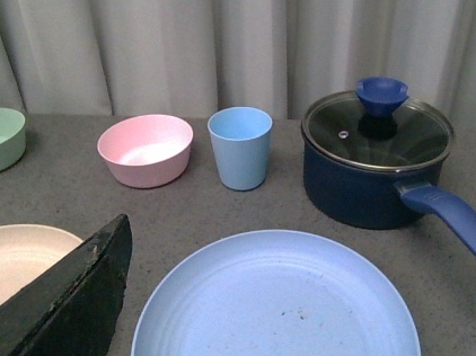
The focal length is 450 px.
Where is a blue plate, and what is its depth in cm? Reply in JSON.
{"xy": [275, 318], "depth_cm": 39.8}
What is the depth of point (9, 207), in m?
0.534
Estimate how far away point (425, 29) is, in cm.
66.4
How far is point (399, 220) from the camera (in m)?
0.494
